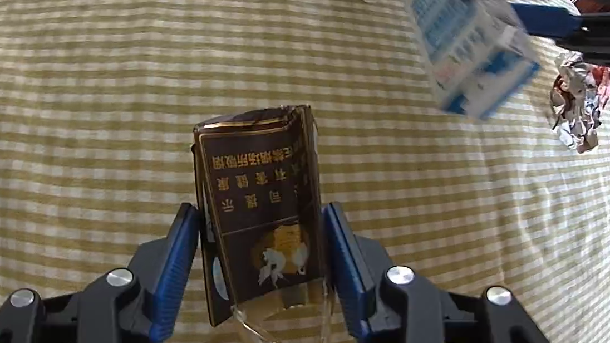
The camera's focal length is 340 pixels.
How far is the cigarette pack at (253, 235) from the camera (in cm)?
10.8
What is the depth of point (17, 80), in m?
0.162
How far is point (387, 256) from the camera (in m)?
0.084
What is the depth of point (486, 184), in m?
0.185
